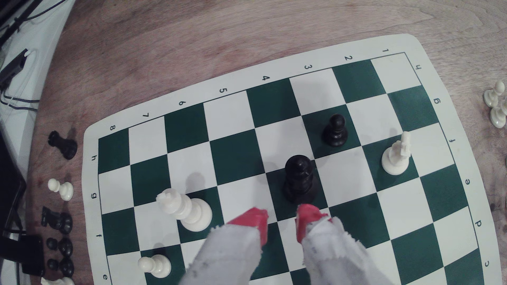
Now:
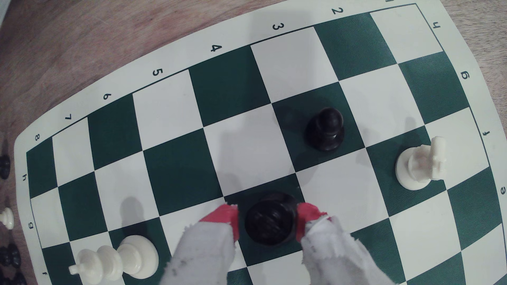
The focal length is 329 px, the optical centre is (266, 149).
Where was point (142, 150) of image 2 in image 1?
[208, 141]
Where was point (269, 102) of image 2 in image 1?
[300, 115]
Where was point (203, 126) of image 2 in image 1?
[255, 127]
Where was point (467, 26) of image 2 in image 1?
[444, 67]
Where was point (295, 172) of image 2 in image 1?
[314, 159]
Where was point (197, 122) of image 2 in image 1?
[251, 125]
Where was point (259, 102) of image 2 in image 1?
[293, 114]
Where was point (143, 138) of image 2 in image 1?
[209, 133]
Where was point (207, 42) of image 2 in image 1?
[259, 73]
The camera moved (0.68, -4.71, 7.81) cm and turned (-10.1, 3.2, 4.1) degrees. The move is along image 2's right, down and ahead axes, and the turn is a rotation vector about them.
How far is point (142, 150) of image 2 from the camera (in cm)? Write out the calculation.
Match in image 1: (208, 141)
Lens distortion: too large to triangulate
Depth ≈ 16.7 cm
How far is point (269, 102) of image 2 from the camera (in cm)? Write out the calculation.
Match in image 1: (300, 115)
Lens distortion: small
Without the rotation = (300, 115) rotated by (10.1, -3.2, -4.1) degrees = (278, 53)
Disparity in y = 53 - 102 = -49 px
Pixels from centre = 53 - 149 = -96 px
Depth = (focal length * move down - pixels from centre * move ahead) / disparity = (329 * (-4.71) - (-96) * 7.81) / (-49) = (-1549.59 - (-749.76)) / (-49) = -799.83 / (-49) = 16.3 cm
